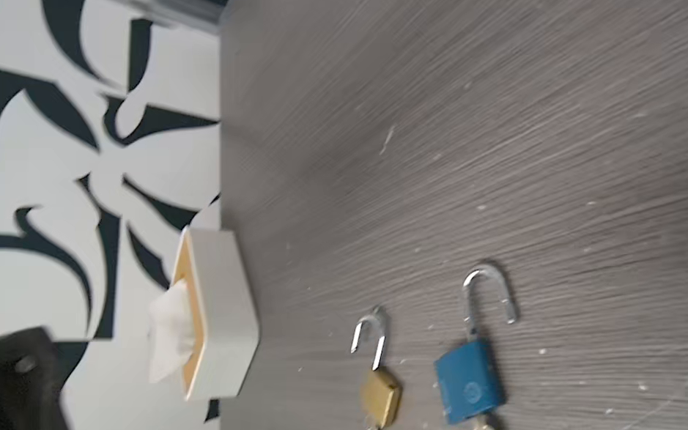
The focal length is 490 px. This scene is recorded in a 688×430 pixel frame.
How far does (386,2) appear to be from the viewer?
1.275 feet

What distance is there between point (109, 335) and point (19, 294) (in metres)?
0.113

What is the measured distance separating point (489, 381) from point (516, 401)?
0.055 feet

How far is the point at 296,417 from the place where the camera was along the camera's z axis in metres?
0.457

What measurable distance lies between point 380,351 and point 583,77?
0.677ft

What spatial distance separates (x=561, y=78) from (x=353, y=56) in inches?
8.68

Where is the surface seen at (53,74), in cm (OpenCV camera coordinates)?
(-39.0, -17.2, 75.5)

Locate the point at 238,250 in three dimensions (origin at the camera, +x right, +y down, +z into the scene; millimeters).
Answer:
(-132, 48, 647)

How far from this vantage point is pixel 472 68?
0.964ft

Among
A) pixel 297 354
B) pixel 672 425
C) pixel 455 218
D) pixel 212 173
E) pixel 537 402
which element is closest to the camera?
pixel 672 425

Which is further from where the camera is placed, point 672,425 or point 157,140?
point 157,140

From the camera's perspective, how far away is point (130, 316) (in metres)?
0.722

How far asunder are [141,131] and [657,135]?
2.425 ft

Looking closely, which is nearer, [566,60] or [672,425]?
[672,425]

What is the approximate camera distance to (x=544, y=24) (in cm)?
25.1

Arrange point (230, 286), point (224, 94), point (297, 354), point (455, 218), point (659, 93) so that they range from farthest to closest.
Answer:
1. point (224, 94)
2. point (230, 286)
3. point (297, 354)
4. point (455, 218)
5. point (659, 93)

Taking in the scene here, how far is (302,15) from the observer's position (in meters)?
0.535

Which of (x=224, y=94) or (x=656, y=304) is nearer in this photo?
(x=656, y=304)

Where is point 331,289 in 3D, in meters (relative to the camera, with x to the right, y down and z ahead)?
(-0.010, 0.062, 0.422)

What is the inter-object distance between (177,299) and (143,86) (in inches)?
13.10

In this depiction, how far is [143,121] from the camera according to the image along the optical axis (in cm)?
79.8

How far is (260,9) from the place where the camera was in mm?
649

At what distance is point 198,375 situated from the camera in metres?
0.559
